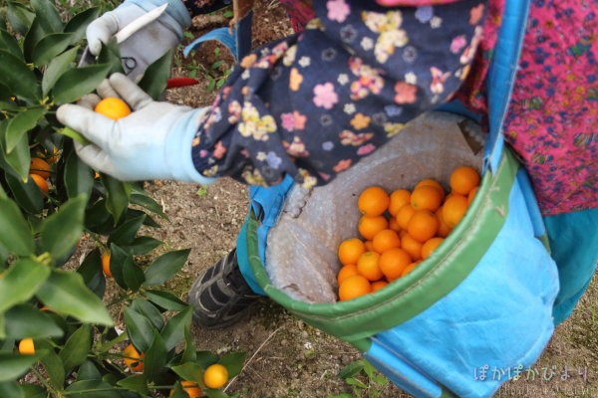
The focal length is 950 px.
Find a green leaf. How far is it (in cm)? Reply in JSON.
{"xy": [73, 298], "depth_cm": 79.7}
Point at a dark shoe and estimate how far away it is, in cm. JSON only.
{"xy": [221, 295], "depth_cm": 144.1}
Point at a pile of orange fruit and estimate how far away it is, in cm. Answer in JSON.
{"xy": [401, 230], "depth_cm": 131.4}
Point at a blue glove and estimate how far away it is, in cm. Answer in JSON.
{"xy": [137, 135], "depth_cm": 94.5}
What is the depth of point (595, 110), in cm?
96.9
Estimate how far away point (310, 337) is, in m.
1.546
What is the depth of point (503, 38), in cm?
86.6
